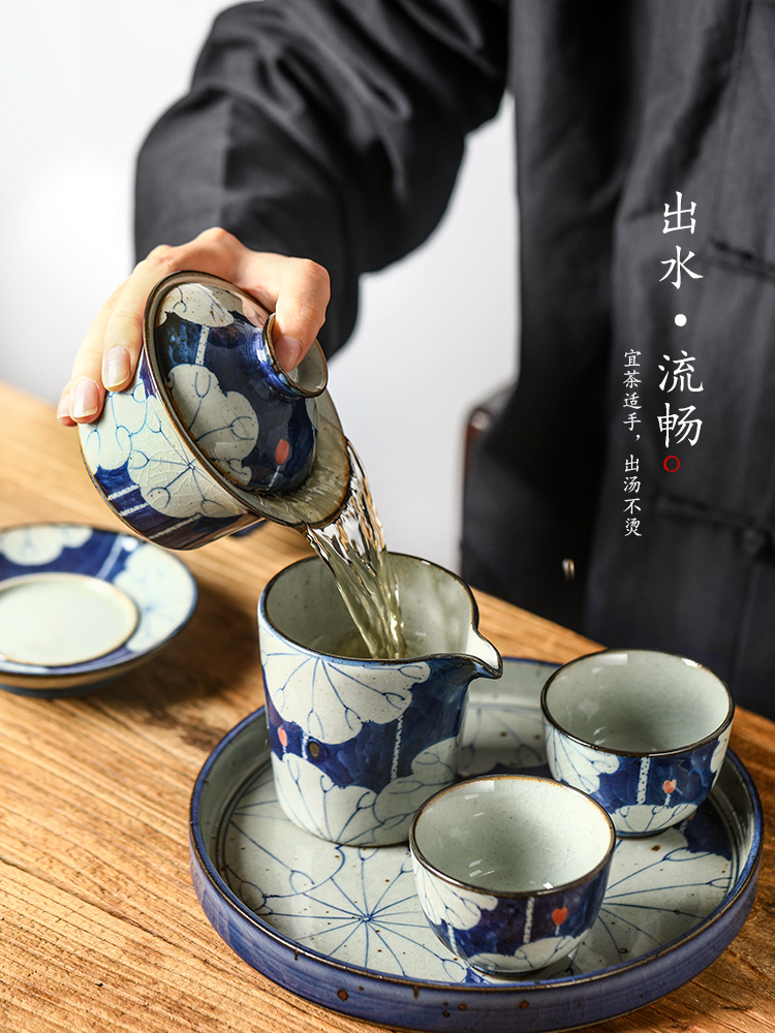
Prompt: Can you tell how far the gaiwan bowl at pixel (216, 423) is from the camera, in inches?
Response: around 20.6 inches

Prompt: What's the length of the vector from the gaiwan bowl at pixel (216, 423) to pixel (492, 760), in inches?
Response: around 7.0 inches

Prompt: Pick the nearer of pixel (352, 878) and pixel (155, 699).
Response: pixel (352, 878)

